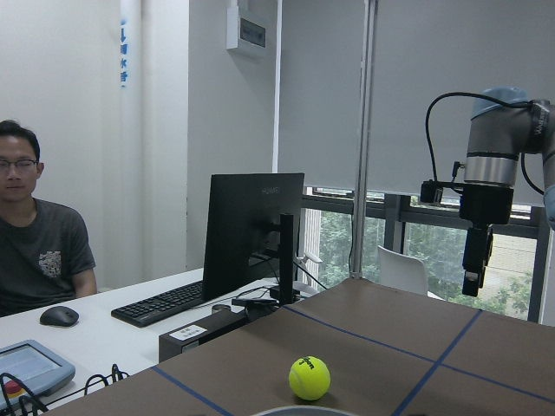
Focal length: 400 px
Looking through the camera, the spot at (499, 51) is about 204 cm away.
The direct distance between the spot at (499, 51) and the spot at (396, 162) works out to 75 cm.
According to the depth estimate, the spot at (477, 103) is 64 cm from the camera.
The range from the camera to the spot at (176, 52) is 227 cm.
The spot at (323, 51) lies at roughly 256 cm from the camera.
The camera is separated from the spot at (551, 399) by 70 cm.
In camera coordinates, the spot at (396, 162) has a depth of 238 cm.
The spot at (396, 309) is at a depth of 108 cm.
